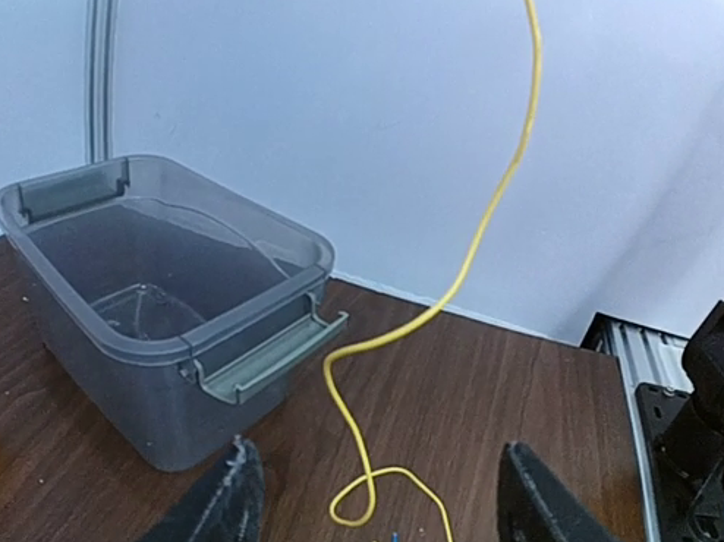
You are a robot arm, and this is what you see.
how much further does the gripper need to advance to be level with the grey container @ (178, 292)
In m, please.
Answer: 0.304 meters
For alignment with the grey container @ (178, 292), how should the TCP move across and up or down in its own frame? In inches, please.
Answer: left: 7.5 inches, down: 6.4 inches
